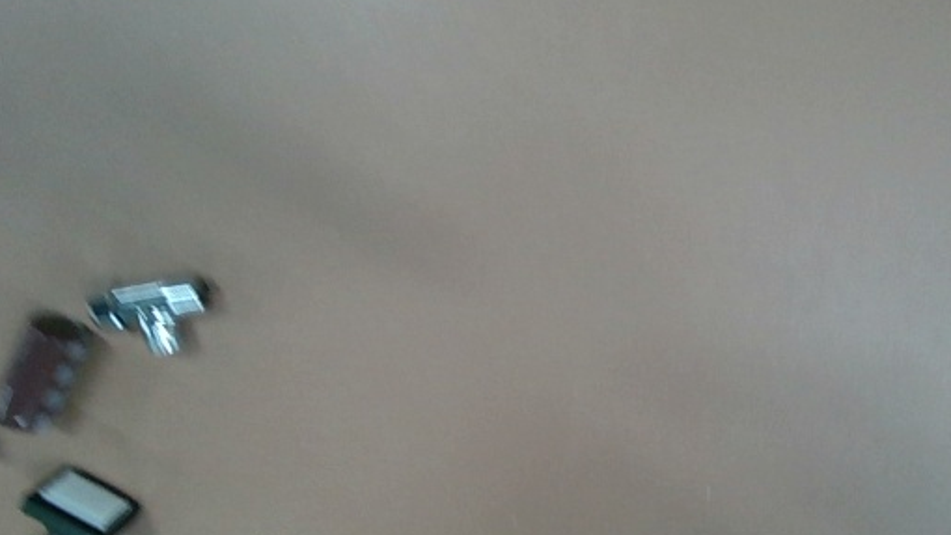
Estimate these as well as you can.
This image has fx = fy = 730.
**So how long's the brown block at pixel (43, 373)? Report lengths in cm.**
7 centimeters.

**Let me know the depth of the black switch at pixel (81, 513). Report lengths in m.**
0.40 meters.

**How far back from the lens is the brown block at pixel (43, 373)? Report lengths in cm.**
39 centimeters.

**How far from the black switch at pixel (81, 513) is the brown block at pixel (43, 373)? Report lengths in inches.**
3 inches.

